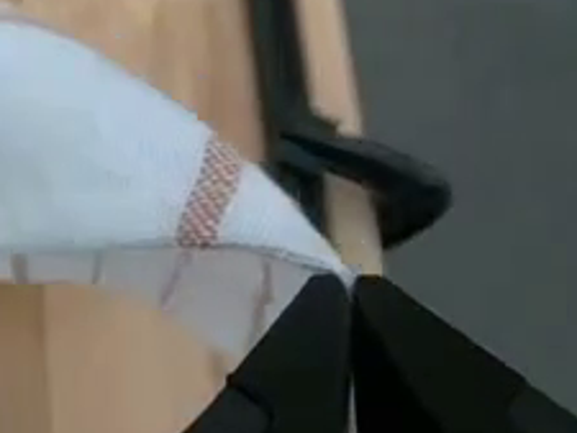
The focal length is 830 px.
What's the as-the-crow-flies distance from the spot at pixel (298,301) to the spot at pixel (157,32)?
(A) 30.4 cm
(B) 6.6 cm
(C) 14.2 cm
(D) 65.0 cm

A

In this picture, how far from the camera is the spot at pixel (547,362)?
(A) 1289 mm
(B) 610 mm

A

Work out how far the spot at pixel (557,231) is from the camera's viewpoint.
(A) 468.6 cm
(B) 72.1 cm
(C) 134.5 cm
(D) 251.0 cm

C

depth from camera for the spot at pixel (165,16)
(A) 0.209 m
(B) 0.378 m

B

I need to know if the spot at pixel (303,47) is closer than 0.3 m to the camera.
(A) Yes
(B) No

B

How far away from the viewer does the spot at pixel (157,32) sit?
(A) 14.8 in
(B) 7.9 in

A

